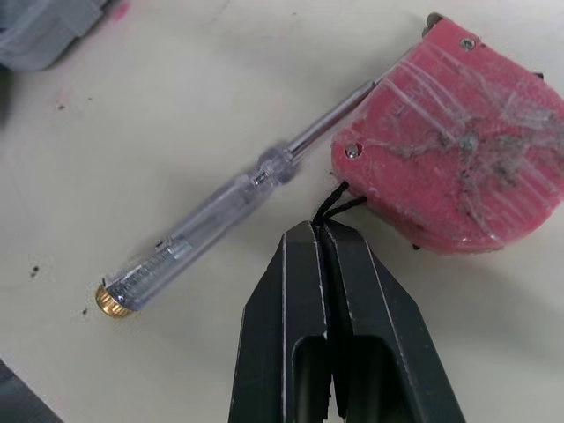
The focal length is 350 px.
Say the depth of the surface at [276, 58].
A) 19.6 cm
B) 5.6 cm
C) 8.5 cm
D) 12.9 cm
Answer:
D) 12.9 cm
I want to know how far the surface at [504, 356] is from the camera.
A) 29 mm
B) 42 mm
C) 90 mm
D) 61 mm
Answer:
C) 90 mm
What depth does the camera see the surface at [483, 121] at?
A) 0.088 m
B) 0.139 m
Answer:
A) 0.088 m
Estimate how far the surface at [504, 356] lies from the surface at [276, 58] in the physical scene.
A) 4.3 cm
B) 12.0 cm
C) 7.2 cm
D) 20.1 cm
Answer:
B) 12.0 cm
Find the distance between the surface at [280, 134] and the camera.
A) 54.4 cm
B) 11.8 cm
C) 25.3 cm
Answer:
B) 11.8 cm
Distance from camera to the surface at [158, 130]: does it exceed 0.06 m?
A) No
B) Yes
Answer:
B) Yes
